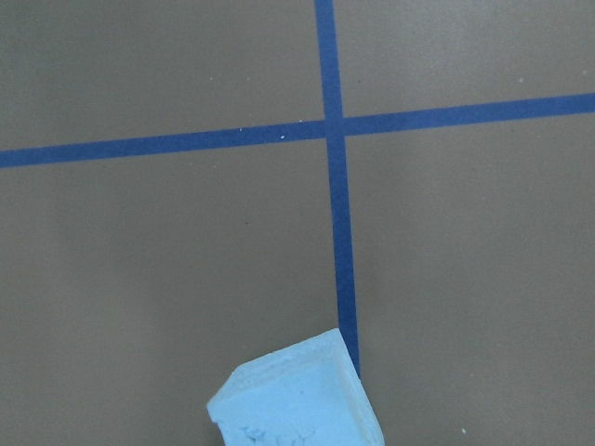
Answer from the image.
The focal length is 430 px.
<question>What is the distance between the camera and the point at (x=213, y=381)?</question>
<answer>23.9 cm</answer>
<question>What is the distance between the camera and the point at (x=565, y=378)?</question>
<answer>22.1 cm</answer>
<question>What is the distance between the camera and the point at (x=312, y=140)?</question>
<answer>23.6 cm</answer>
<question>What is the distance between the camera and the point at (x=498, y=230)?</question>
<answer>22.6 cm</answer>
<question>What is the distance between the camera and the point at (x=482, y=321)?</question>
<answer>22.6 cm</answer>
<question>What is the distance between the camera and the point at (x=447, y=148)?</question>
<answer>22.9 cm</answer>
